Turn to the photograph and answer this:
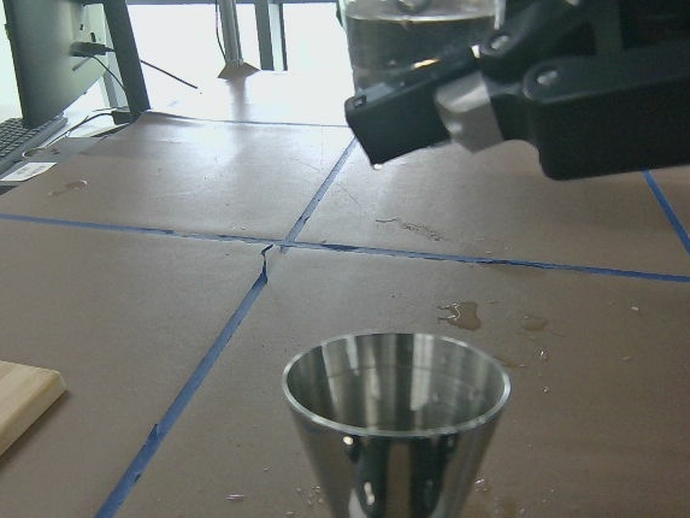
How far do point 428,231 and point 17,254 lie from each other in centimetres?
42.8

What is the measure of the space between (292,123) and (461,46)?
83.0 centimetres

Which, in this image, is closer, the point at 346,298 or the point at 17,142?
the point at 346,298

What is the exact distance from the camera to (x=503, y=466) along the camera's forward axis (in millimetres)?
332

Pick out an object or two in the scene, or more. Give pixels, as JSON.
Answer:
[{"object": "steel cup", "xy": [396, 424]}, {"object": "beaker", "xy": [416, 17]}]

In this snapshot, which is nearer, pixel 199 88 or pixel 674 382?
pixel 674 382

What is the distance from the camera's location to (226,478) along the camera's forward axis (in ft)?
1.086

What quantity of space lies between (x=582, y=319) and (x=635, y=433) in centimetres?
12.2

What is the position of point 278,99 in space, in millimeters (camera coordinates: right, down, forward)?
(-127, -307, 1087)

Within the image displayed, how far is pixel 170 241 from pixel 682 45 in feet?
1.780

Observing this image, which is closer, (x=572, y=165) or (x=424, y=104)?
(x=572, y=165)

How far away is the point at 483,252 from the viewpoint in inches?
21.86

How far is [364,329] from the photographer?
0.454 m

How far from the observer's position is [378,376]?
21.0 centimetres

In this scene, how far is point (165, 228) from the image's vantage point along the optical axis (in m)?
0.624

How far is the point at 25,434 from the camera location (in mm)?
365

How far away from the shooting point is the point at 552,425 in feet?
1.179

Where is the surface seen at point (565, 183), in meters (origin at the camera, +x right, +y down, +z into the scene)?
(0.275, -0.094, 0.698)
